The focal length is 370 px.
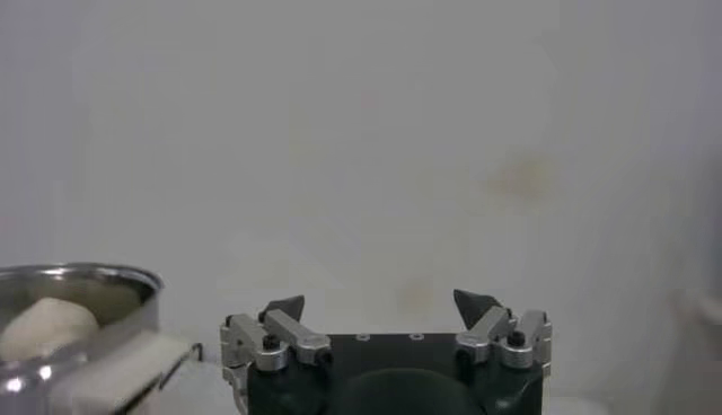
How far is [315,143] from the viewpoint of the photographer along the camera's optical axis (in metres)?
0.550

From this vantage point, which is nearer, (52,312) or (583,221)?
(52,312)

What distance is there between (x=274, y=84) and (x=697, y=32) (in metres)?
0.561

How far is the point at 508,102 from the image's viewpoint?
19.95 inches

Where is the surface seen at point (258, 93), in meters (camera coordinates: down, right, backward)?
(-0.182, -0.157, -0.554)

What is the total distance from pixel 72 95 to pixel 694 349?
103.6cm

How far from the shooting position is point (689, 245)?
1.649 ft

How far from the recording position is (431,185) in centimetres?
53.6

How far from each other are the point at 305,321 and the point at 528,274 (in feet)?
1.134

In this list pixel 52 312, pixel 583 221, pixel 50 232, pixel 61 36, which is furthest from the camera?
pixel 50 232

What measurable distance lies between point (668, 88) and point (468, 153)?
0.265 meters

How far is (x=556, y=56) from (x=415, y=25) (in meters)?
0.193

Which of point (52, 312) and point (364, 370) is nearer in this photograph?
point (364, 370)

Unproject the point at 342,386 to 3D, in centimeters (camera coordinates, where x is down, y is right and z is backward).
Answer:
(6.1, -0.8, -13.2)

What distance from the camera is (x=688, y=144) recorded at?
19.15 inches

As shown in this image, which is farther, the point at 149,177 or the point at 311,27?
the point at 149,177

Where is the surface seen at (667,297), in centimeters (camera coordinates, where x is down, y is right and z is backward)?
(11.5, 42.5, -51.5)

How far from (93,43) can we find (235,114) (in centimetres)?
27.5

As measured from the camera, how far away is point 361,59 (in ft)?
1.720

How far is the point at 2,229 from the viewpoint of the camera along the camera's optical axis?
66.8 cm

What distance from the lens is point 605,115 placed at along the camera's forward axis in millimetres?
494

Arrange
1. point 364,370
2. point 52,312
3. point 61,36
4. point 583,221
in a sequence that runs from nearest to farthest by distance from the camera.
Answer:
point 364,370 → point 52,312 → point 583,221 → point 61,36

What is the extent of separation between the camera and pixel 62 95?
62.0 cm
